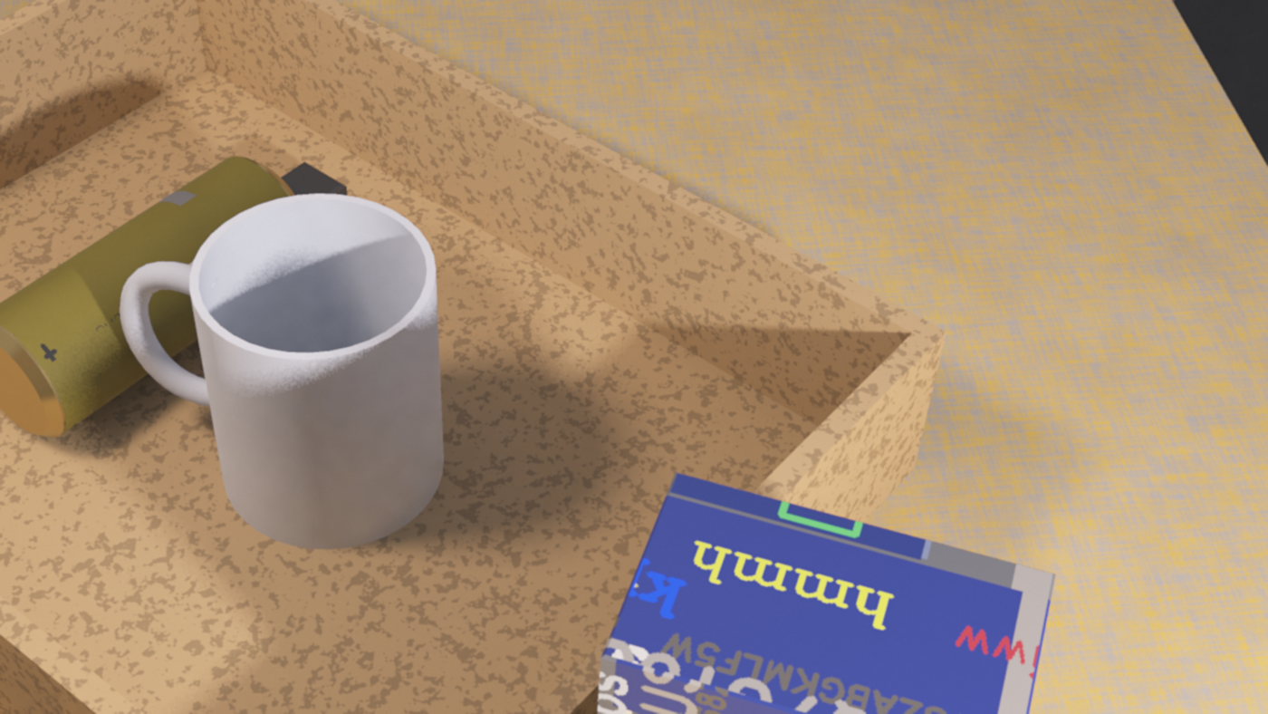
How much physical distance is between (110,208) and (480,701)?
0.30 metres

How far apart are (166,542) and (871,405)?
260 mm

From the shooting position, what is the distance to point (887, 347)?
2.189ft

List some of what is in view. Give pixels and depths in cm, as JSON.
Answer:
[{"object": "mug", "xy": [312, 413], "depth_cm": 61.3}]

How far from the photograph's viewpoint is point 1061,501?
2.299ft

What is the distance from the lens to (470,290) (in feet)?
2.51

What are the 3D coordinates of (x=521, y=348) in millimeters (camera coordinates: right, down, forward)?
(-46, -4, 741)

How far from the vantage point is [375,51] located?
768mm

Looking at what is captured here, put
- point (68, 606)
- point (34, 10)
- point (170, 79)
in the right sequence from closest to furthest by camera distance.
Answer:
point (68, 606), point (34, 10), point (170, 79)

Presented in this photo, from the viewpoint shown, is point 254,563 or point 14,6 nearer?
point 254,563

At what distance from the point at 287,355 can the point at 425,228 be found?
0.20 m

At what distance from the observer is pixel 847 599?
0.45 m

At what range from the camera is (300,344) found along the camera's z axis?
0.70 m

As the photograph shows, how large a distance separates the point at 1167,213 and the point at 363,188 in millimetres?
361

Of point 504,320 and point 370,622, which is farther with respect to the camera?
point 504,320

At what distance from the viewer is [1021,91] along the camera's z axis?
2.899 ft

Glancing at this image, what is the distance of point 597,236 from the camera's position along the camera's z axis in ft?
2.43

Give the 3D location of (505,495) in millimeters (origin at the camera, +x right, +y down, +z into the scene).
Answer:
(-48, 52, 686)
